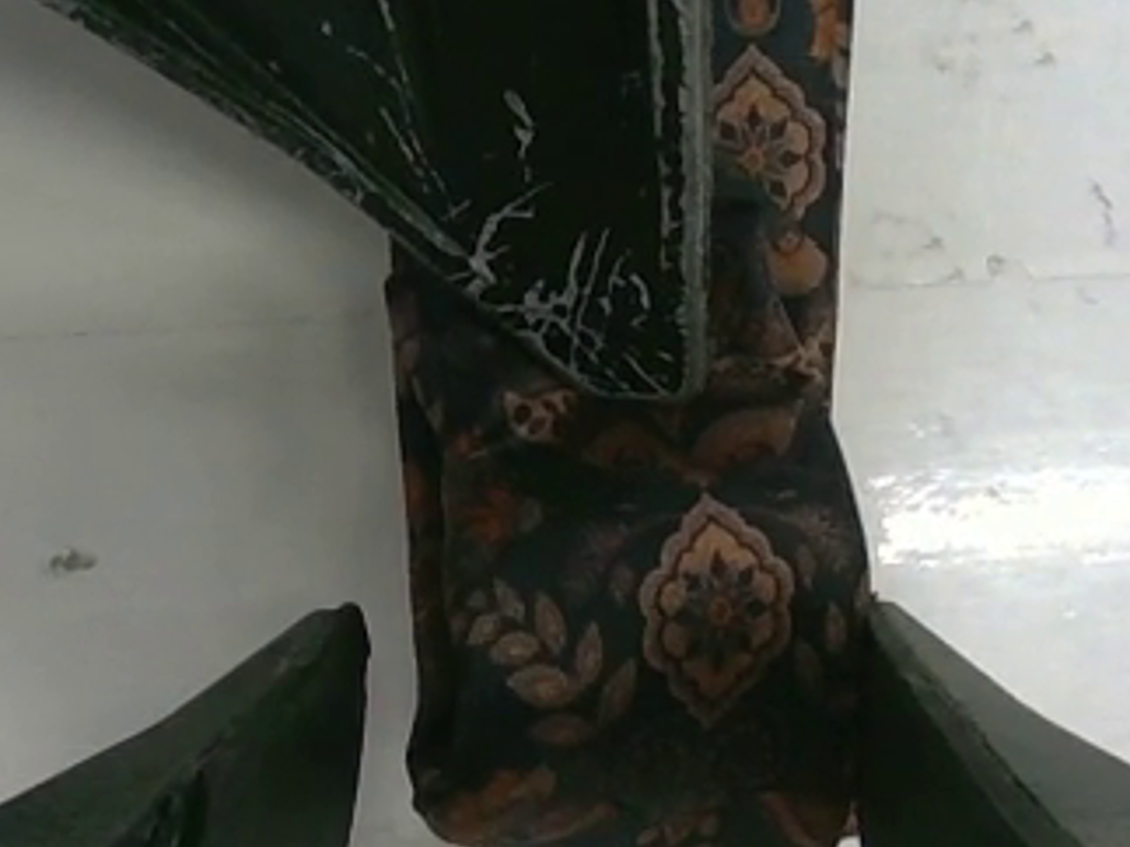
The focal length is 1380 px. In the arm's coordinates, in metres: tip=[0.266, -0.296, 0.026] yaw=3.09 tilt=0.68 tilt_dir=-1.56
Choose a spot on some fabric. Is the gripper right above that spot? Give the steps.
Fabric: at (638, 575)
Where the gripper would land: (599, 639)
Error right in the image ≈ 0.004 m
Error up in the image ≈ 0.011 m
Image right, in the arm's axes = (cos(yaw), sin(yaw)) = (cos(3.09), sin(3.09)) = (-0.999, 0.052)
Image up, in the arm's axes = (-sin(yaw), cos(yaw)) = (-0.052, -0.999)
Move = error right * image right + error up * image up = 0.004 * (-0.999, 0.052) + 0.011 * (-0.052, -0.999) = (-0.005, -0.011) m
Goal = tip + move = (0.266, -0.296) + (-0.005, -0.011) = (0.261, -0.307) m
Distance to move = sqrt((-0.005)^2 + (-0.011)^2) = 0.012 m
Lined up (within 0.02 m)? 0.012 < 0.02, so yes
